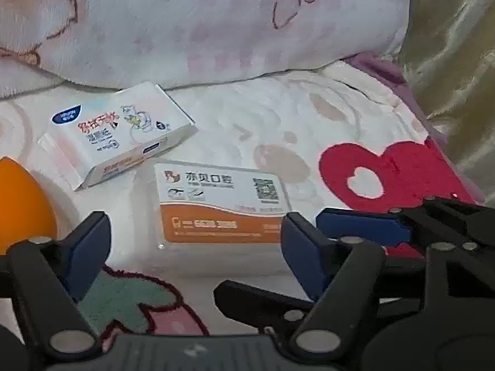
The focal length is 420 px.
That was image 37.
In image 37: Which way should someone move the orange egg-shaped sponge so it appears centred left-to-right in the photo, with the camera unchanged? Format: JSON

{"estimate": "right"}

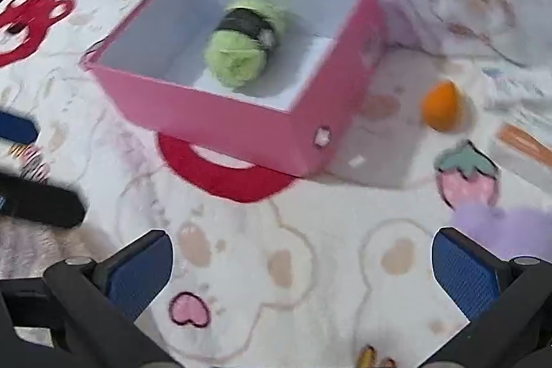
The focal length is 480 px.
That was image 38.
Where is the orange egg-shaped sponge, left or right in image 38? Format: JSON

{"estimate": "right"}

